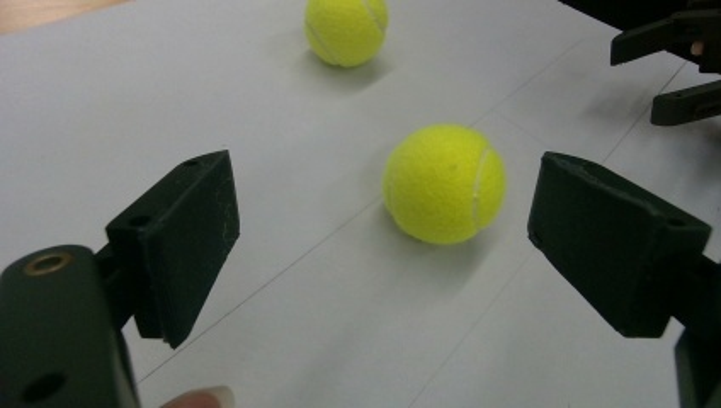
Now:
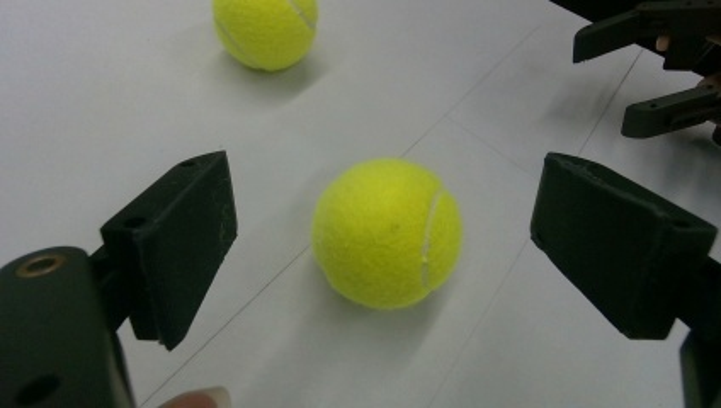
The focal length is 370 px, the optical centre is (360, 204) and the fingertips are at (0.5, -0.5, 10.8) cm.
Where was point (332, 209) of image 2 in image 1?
[404, 156]
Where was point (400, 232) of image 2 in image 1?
[457, 171]
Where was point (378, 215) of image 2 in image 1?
[440, 158]
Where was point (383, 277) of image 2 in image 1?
[442, 207]
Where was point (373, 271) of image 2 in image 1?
[434, 201]
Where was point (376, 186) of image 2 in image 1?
[439, 138]
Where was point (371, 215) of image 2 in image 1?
[435, 158]
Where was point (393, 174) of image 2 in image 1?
[453, 131]
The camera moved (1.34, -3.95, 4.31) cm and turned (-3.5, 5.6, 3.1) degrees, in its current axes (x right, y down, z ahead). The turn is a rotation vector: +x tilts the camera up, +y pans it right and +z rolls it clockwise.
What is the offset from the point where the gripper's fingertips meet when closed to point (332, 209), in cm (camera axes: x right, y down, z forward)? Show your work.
In image 1: (404, 156)
Lens distortion: small
With the camera's turn undone = (404, 156) rotated by (3.5, -5.6, -3.1) degrees = (365, 132)
Shift in y = 132 − 209 = -77 px
Pixels from centre = 132 − 204 = -72 px
Depth = (focal length × move down − pixels from centre × move ahead) ÷ shift = (370 × (-3.95) − (-72) × 4.31) ÷ (-77) = (-1461.5 − (-310.32)) ÷ (-77) = -1151.18 ÷ (-77) = 15.0 cm
Right of the camera = (x − centre x) × depth ÷ focal length = (332 − 360) × 15.0 ÷ 370 = -1.1 cm
Down from the camera = (y − centre y) × depth ÷ focal length = (209 − 204) × 15.0 ÷ 370 = 0.2 cm
Offset = (right, down, depth) − fingertips = (-1.1, 0.2, 15.0) − (0.5, -0.5, 10.8) = (-1.6, 0.7, 4.2) cm
Is that point where the fingertips would close? no
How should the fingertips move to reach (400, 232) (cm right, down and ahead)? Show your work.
In image 1: (457, 171)
Lens distortion: small
With the camera's turn undone = (457, 171) rotated by (3.5, -5.6, -3.1) degrees = (417, 145)
Shift in y = 145 − 232 = -87 px
Pixels from centre = 145 − 204 = -59 px
Depth = (focal length × move down − pixels from centre × move ahead) ÷ shift = (370 × (-3.95) − (-59) × 4.31) ÷ (-87) = (-1461.5 − (-254.29)) ÷ (-87) = -1207.21 ÷ (-87) = 13.9 cm
Right of the camera = (x − centre x) × depth ÷ focal length = (400 − 360) × 13.9 ÷ 370 = 1.5 cm
Down from the camera = (y − centre y) × depth ÷ focal length = (232 − 204) × 13.9 ÷ 370 = 1.1 cm
Offset = (right, down, depth) − fingertips = (1.5, 1.1, 13.9) − (0.5, -0.5, 10.8) = (1.0, 1.6, 3.1) cm
Is that point where the fingertips would close? no
